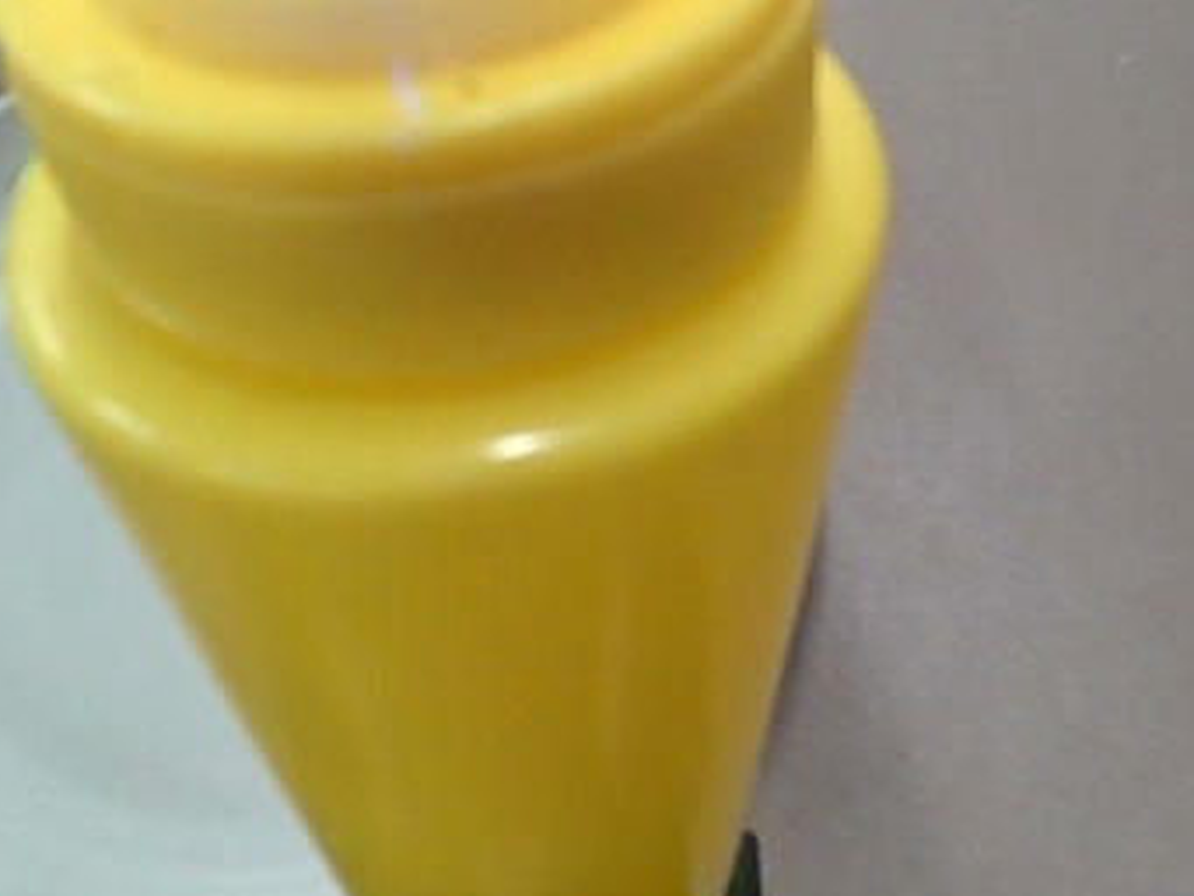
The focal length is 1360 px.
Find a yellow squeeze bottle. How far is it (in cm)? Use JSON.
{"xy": [446, 232], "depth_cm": 5.9}
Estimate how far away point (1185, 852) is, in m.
0.202
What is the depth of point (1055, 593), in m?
0.225
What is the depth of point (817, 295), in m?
0.072
